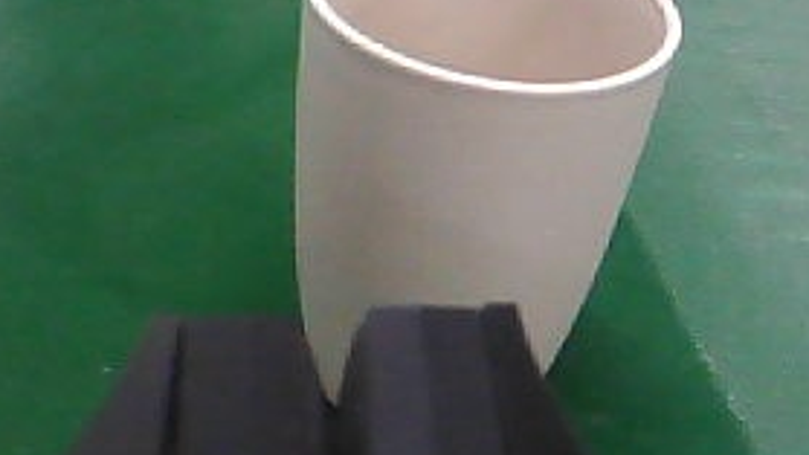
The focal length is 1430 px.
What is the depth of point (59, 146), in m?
0.405
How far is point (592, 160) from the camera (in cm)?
27.2
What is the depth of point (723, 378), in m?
0.352
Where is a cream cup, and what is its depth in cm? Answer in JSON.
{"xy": [482, 134], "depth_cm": 26.3}
